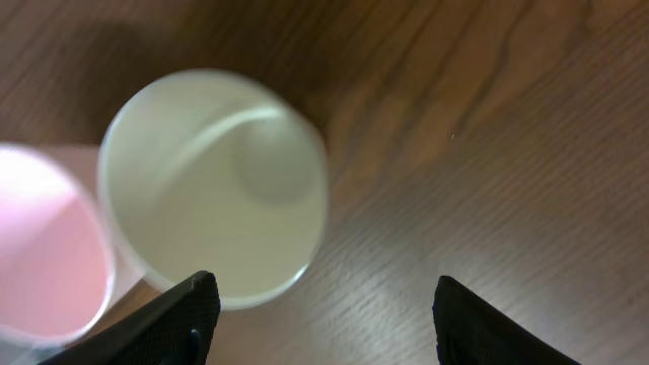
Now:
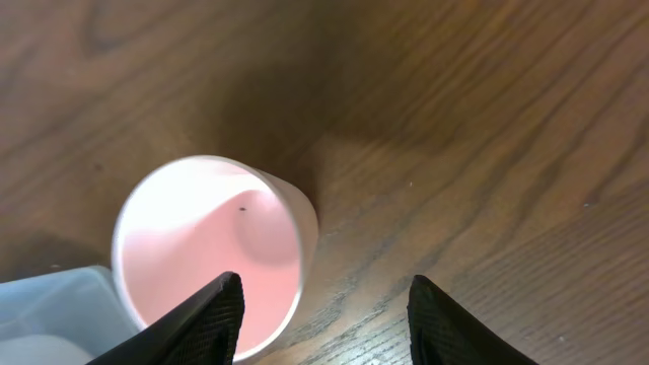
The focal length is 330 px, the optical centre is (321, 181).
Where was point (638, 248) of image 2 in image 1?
[503, 175]
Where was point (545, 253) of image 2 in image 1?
[417, 191]
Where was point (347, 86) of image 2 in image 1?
[200, 39]
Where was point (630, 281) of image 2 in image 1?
[497, 207]
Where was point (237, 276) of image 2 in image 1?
on the gripper
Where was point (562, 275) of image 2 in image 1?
[435, 210]
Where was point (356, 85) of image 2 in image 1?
[209, 37]
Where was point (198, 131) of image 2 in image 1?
[62, 108]
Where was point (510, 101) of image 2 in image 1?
[368, 35]
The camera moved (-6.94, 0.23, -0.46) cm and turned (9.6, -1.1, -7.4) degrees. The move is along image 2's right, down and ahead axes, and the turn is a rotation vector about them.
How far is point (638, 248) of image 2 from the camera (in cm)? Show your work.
Match in image 1: (503, 175)
Lens distortion: small
Without the rotation = (503, 175) rotated by (-9.6, 1.1, 7.4) degrees = (510, 256)
Parallax in x = 510 - 638 = -128 px
Pixels from centre = 510 - 321 = 189 px
Depth = (focal length × move right - pixels from centre × move ahead) / parallax = (330 × (-6.94) - 189 × (-0.46)) / (-128) = (-2290.2 - (-86.94)) / (-128) = -2203.26 / (-128) = 17.2 cm
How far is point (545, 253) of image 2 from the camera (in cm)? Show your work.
Match in image 1: (417, 191)
Lens distortion: small
Without the rotation = (417, 191) rotated by (-9.6, 1.1, 7.4) degrees = (420, 260)
Parallax in x = 420 - 545 = -125 px
Pixels from centre = 420 - 321 = 99 px
Depth = (focal length × move right - pixels from centre × move ahead) / parallax = (330 × (-6.94) - 99 × (-0.46)) / (-125) = (-2290.2 - (-45.54)) / (-125) = -2244.66 / (-125) = 18.0 cm
